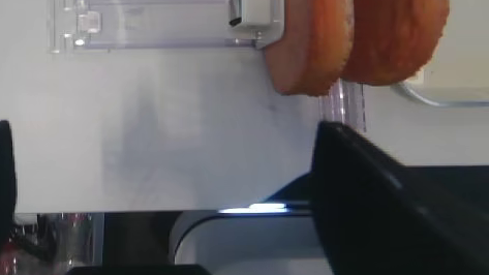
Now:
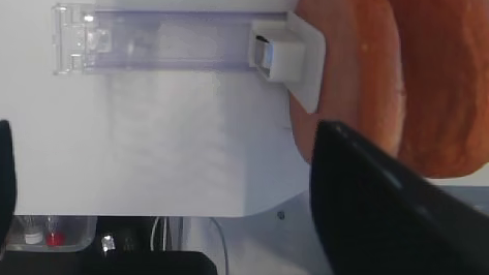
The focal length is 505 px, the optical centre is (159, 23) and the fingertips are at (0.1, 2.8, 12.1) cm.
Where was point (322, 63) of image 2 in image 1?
out of view
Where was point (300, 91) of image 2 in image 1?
[269, 32]
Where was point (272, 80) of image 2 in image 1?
[243, 24]
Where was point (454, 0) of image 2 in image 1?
out of view
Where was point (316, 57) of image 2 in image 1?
out of view
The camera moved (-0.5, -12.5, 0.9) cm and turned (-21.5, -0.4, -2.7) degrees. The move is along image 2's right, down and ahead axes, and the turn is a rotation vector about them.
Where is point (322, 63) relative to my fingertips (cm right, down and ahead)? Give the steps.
Match in image 1: out of view, so can't triangulate
Estimated depth ≈ 22.3 cm
Right of the camera = (x - centre x) * depth / focal length = (322 - 159) * 22.3 / 505 = 7.2 cm
Down from the camera = (y - centre y) * depth / focal length = (63 - 23) * 22.3 / 505 = 1.8 cm
Offset = (right, down, depth) - fingertips = (7.2, 1.8, 22.3) - (0.1, 2.8, 12.1) = (7.1, -1.0, 10.2) cm
If I closed now, would that point be between the fingertips? no
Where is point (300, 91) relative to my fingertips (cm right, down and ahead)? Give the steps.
Match in image 1: (269, 32)
Lens distortion: small
Without the rotation = (269, 32) rotated by (21.5, 0.4, 2.7) degrees = (284, -160)
Shift in y = -160 - 91 = -251 px
Pixels from centre = -160 - 23 = -183 px
Depth = (focal length * move down - pixels from centre * move ahead) / shift = (505 * (-12.5) - (-183) * 0.9) / (-251) = (-6312.5 - (-164.7)) / (-251) = -6147.8 / (-251) = 24.5 cm
Right of the camera = (x - centre x) * depth / focal length = (300 - 159) * 24.5 / 505 = 6.8 cm
Down from the camera = (y - centre y) * depth / focal length = (91 - 23) * 24.5 / 505 = 3.3 cm
Offset = (right, down, depth) - fingertips = (6.8, 3.3, 24.5) - (0.1, 2.8, 12.1) = (6.7, 0.5, 12.4) cm
If I closed now, would that point be between the fingertips? no
